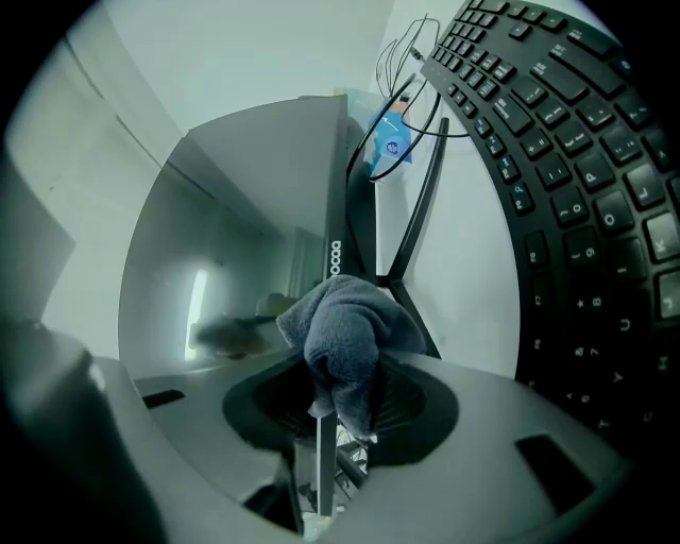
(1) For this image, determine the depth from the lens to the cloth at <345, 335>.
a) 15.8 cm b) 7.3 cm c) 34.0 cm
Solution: b
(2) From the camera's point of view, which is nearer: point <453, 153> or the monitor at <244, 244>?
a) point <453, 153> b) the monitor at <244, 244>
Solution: a
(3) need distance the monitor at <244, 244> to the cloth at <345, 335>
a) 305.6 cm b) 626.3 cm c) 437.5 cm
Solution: a
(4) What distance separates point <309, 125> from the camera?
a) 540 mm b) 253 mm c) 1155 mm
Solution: c
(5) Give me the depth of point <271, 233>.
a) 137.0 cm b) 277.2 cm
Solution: b
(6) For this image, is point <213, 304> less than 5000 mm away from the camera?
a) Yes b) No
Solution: a
